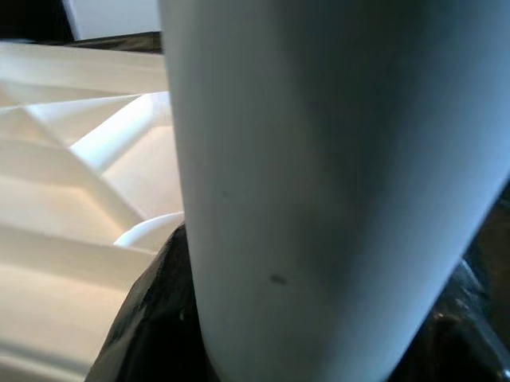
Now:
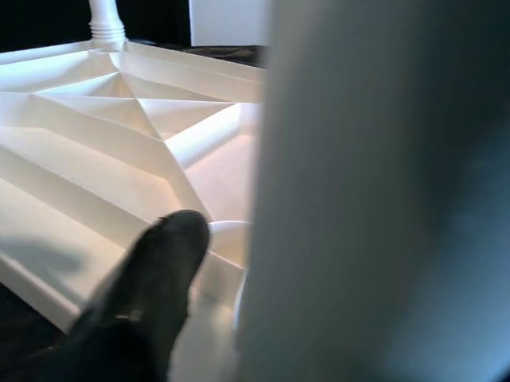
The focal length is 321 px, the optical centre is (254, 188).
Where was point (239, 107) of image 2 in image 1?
[146, 98]
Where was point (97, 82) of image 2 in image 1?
out of view
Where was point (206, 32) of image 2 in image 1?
[91, 23]
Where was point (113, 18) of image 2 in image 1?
out of view
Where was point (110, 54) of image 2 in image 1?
out of view
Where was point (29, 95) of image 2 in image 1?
out of view
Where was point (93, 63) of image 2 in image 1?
out of view
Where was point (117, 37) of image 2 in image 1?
out of view
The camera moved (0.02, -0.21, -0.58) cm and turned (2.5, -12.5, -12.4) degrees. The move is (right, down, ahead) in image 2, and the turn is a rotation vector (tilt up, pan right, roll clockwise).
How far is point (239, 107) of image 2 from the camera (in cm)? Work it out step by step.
Same point in image 1: (146, 98)
Lens distortion: small
Corrected for the turn = (146, 98) rotated by (-2.5, 12.5, 12.4) degrees = (239, 104)
Parallax in y = 104 - 107 = -3 px, too small to triangulate
Depth ≈ 26.7 cm
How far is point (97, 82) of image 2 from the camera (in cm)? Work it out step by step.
Same point in image 1: out of view, so can't triangulate
Depth ≈ 30.6 cm
